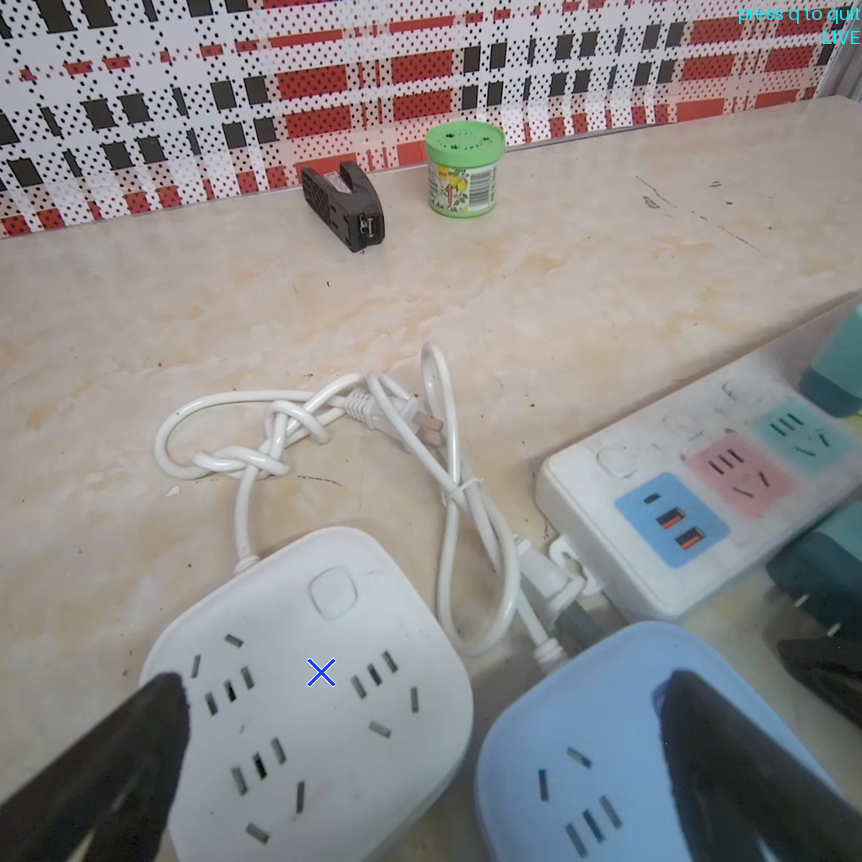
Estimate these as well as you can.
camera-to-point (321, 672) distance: 167 mm
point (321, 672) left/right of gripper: left
